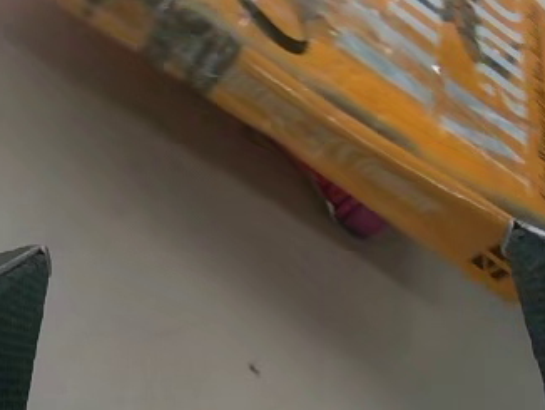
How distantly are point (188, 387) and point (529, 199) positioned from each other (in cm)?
11.8

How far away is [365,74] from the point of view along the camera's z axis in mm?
196

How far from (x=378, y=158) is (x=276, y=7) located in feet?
0.167

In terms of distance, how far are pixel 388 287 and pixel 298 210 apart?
0.039m

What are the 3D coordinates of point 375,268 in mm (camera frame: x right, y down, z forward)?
(33, 21, 221)

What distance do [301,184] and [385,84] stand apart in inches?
1.75

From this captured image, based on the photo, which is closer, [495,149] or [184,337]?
[184,337]

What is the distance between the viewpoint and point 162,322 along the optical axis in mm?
157

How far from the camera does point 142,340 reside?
151 mm

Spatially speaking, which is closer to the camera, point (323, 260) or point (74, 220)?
point (74, 220)

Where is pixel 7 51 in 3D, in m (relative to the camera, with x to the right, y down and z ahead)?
(-0.071, -0.041, 0.173)

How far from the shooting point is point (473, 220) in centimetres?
19.0

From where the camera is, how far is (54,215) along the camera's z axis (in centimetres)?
15.4

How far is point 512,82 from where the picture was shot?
0.252 metres

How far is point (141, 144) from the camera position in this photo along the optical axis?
0.185 meters

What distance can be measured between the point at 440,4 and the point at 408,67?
0.056 meters

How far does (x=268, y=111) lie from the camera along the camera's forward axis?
0.177 meters

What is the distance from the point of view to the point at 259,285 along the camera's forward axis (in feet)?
0.604

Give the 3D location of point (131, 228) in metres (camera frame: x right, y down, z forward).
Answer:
(-0.036, 0.006, 0.166)

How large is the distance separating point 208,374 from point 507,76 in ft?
0.542

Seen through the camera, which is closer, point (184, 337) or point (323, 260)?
point (184, 337)
